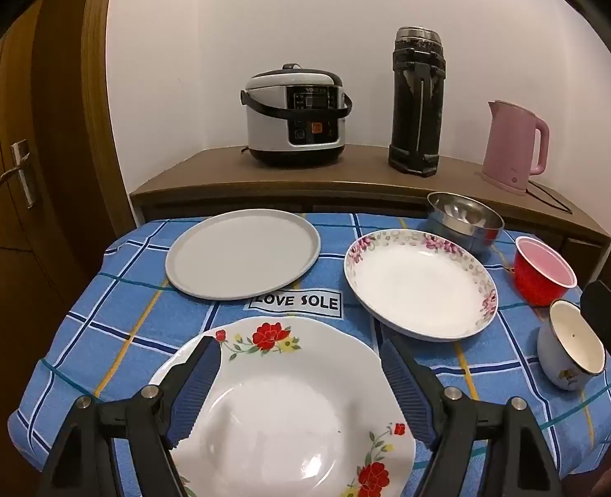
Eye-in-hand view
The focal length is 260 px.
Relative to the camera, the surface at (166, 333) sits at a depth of 8.2 inches.
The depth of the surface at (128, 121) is 15.3 inches.
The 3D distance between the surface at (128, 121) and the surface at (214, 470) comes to 23.2 inches.
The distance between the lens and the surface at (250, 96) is 16.7 inches.
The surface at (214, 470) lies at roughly 4.2 inches from the camera.
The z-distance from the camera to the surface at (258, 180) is 17.0 inches.
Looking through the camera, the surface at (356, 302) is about 9.7 inches away.
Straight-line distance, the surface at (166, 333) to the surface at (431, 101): 22.3 inches.
